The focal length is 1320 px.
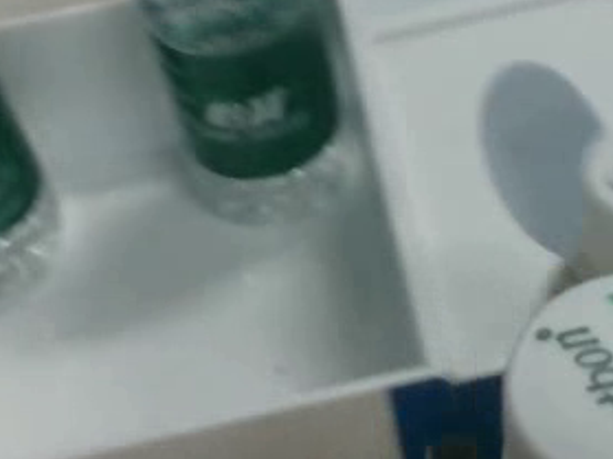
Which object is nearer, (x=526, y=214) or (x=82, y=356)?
(x=526, y=214)

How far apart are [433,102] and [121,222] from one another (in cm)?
15.1

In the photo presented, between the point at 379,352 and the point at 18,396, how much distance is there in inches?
5.12

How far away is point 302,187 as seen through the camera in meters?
0.500

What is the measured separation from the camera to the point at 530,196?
0.413m

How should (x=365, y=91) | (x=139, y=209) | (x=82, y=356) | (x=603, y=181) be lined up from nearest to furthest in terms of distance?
(x=603, y=181) → (x=365, y=91) → (x=82, y=356) → (x=139, y=209)

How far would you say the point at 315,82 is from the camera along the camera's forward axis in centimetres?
46.8

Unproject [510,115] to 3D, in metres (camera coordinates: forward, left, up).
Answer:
(0.436, -0.067, 0.038)

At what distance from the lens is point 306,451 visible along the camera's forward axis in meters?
0.382

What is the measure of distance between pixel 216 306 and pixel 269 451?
0.410ft

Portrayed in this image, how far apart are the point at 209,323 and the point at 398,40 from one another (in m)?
0.125

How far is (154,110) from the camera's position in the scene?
53.7 cm

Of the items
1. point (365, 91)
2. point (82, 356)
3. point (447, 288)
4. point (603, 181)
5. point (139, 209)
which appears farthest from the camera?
point (139, 209)

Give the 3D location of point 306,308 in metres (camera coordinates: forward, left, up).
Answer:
(0.489, 0.000, -0.029)

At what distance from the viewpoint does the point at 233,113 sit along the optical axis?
463 millimetres

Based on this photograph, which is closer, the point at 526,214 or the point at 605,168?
the point at 605,168

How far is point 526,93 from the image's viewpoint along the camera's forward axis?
441 millimetres

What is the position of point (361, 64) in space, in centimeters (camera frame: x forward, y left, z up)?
(45.4, -1.9, 5.6)

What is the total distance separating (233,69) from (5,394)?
146mm

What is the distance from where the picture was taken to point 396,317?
479mm

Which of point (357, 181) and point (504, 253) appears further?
point (357, 181)

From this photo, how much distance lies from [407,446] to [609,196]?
0.159 metres

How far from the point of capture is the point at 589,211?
258 mm
